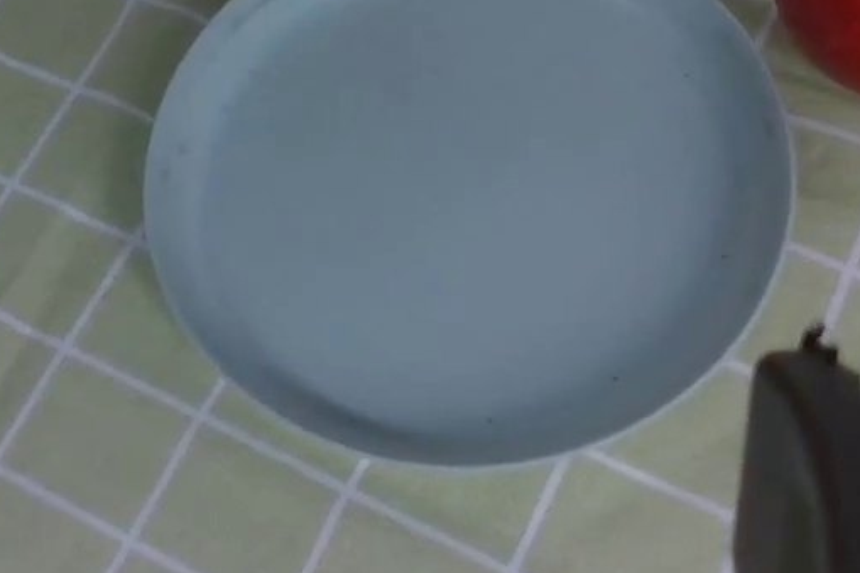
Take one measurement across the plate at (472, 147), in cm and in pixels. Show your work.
Physical span: about 18.7 cm
Edge pixels: (144, 186), (793, 186)
Span in the image = 793 - 144 = 649 px
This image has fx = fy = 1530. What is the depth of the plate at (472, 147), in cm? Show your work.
Distance from the camera = focal length * physical span / span in the image = 1530 * 18.7 / 649 = 44.1 cm
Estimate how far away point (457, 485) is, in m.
0.417
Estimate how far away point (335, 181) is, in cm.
47.0
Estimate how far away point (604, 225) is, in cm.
44.6
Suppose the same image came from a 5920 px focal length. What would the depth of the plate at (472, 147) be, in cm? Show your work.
Distance from the camera = focal length * physical span / span in the image = 5920 * 18.7 / 649 = 170.6 cm
